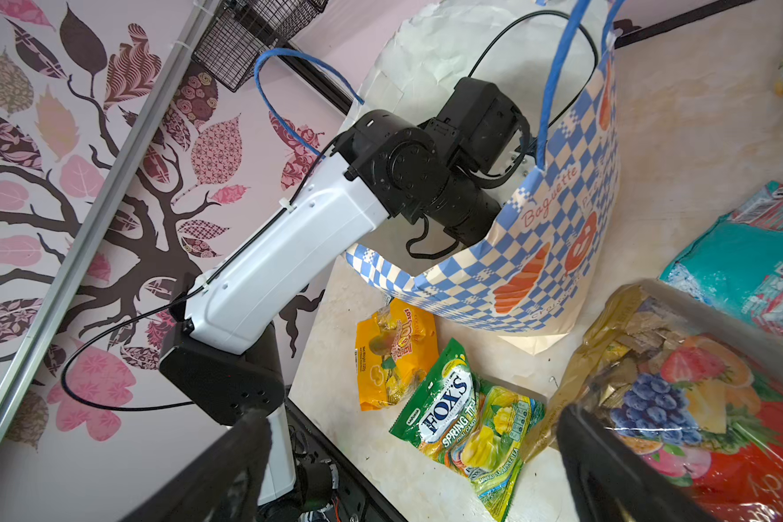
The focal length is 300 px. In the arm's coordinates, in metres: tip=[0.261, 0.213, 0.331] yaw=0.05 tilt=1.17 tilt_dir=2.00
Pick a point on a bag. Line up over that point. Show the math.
Bag: pixel (509, 286)
Going straight down, the gripper lands at: (625, 449)
Error right in the picture ≈ -0.005 m
Error up in the picture ≈ 0.089 m
Picture right, in the arm's axes = (cos(yaw), sin(yaw)) = (cos(0.05), sin(0.05)) = (0.999, 0.050)
Picture up, in the arm's axes = (-sin(yaw), cos(yaw)) = (-0.050, 0.999)
Move = error right · picture right + error up · picture up = -0.005 · (0.999, 0.050) + 0.089 · (-0.050, 0.999) = (-0.009, 0.089) m
Target = tip + move = (0.261, 0.213) + (-0.009, 0.089) = (0.252, 0.302) m
Distance to move = √((-0.009)² + 0.089²) = 0.089 m
Lined up to begin with (within 0.02 m)? 0.089 ≥ 0.02, so no
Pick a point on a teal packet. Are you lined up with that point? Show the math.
Teal packet: pixel (766, 266)
Going straight down, the gripper lands at: (625, 449)
Error right in the picture ≈ 0.151 m
Error up in the picture ≈ 0.120 m
Picture right, in the arm's axes = (cos(yaw), sin(yaw)) = (cos(0.05), sin(0.05)) = (0.999, 0.050)
Picture up, in the arm's axes = (-sin(yaw), cos(yaw)) = (-0.050, 0.999)
Move = error right · picture right + error up · picture up = 0.151 · (0.999, 0.050) + 0.120 · (-0.050, 0.999) = (0.145, 0.127) m
Target = tip + move = (0.261, 0.213) + (0.145, 0.127) = (0.406, 0.340) m
Distance to move = √(0.145² + 0.127²) = 0.193 m
Lined up (within 0.02 m)? 0.193 ≥ 0.02, so no
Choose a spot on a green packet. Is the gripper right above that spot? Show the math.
Green packet: pixel (465, 419)
Going straight down, the gripper lands at: (625, 449)
Error right in the picture ≈ -0.163 m
Error up in the picture ≈ 0.030 m
Picture right, in the arm's axes = (cos(yaw), sin(yaw)) = (cos(0.05), sin(0.05)) = (0.999, 0.050)
Picture up, in the arm's axes = (-sin(yaw), cos(yaw)) = (-0.050, 0.999)
Move = error right · picture right + error up · picture up = -0.163 · (0.999, 0.050) + 0.030 · (-0.050, 0.999) = (-0.164, 0.022) m
Target = tip + move = (0.261, 0.213) + (-0.164, 0.022) = (0.097, 0.235) m
Distance to move = √((-0.164)² + 0.022²) = 0.165 m
Lined up (within 0.02 m)? 0.165 ≥ 0.02, so no
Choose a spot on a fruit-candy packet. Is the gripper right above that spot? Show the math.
Fruit-candy packet: pixel (397, 351)
Going straight down, the gripper lands at: (625, 449)
Error right in the picture ≈ -0.253 m
Error up in the picture ≈ 0.121 m
Picture right, in the arm's axes = (cos(yaw), sin(yaw)) = (cos(0.05), sin(0.05)) = (0.999, 0.050)
Picture up, in the arm's axes = (-sin(yaw), cos(yaw)) = (-0.050, 0.999)
Move = error right · picture right + error up · picture up = -0.253 · (0.999, 0.050) + 0.121 · (-0.050, 0.999) = (-0.259, 0.108) m
Target = tip + move = (0.261, 0.213) + (-0.259, 0.108) = (0.002, 0.321) m
Distance to move = √((-0.259)² + 0.108²) = 0.281 m
Lined up (within 0.02 m)? 0.281 ≥ 0.02, so no
